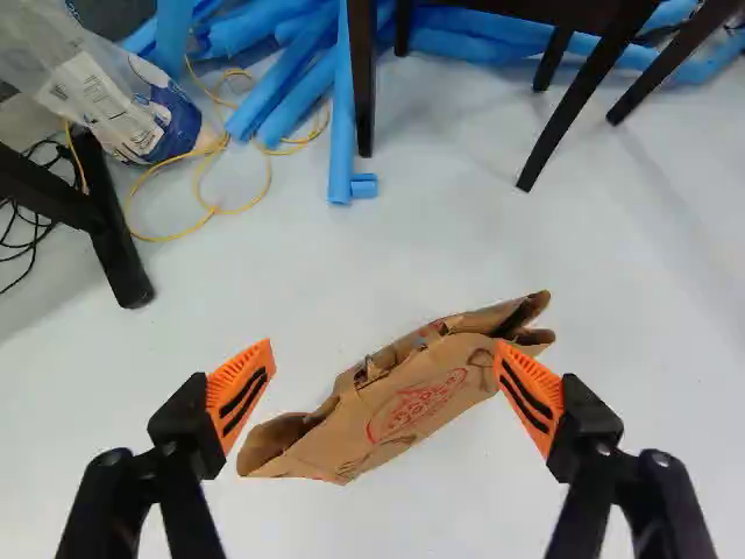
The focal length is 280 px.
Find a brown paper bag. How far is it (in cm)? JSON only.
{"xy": [399, 395], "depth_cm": 37.4}
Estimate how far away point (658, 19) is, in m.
0.70
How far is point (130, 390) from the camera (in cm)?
60.1
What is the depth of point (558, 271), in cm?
67.6
